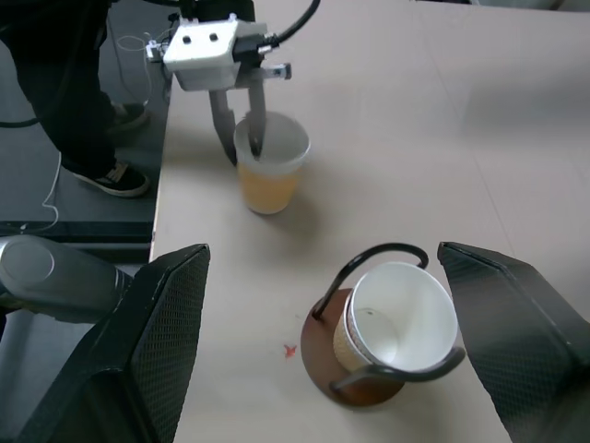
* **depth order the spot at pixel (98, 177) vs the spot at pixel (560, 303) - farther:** The spot at pixel (98, 177).
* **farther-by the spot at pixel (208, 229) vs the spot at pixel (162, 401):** 11.8 in.
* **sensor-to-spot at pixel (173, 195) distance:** 15.0 in.
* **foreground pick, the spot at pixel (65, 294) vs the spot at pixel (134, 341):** The spot at pixel (134, 341).
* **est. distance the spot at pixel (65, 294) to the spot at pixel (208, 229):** 8.0 in.
